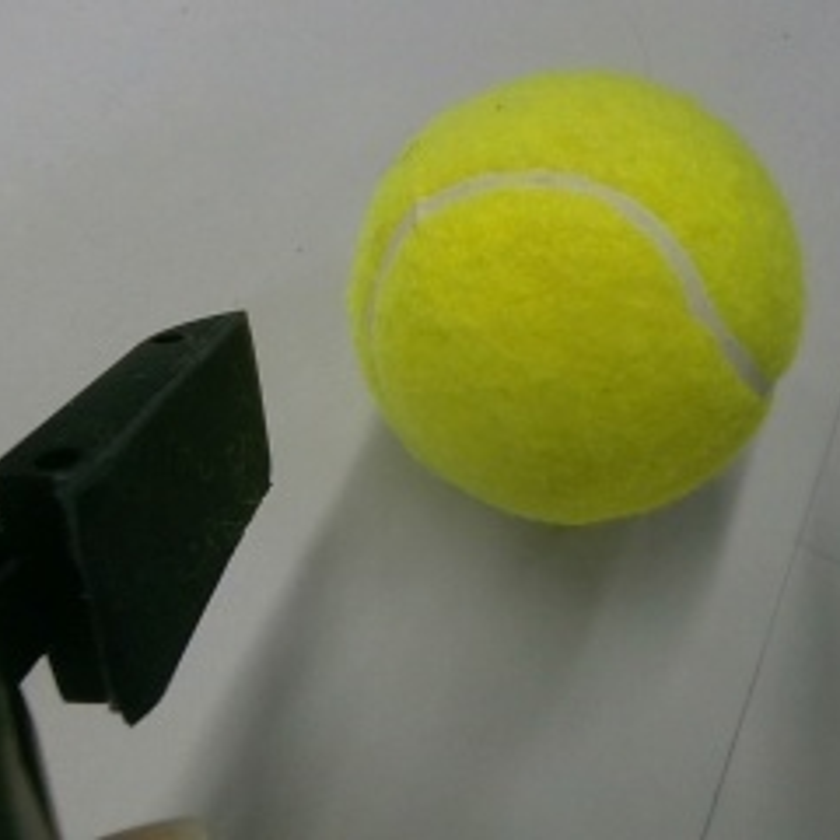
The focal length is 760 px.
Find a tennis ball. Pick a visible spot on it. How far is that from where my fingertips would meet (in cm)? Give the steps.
Where the fingertips would meet: at (561, 387), depth: about 10.8 cm
Tennis ball: at (575, 285), depth: about 8.8 cm
Ahead = object depth - fingertip depth = 8.8 - 10.8 = -2.0 cm
Right of the fingertips: about 0.1 cm
Down from the fingertips: about -1.1 cm
Distance = sqrt(ahead^2 + right^2 + down^2) = sqrt((-2.0)^2 + 0.1^2 + (-1.1)^2) = 2.3 cm
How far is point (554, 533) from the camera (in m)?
0.136
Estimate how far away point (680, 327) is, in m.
0.090
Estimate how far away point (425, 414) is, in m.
0.099
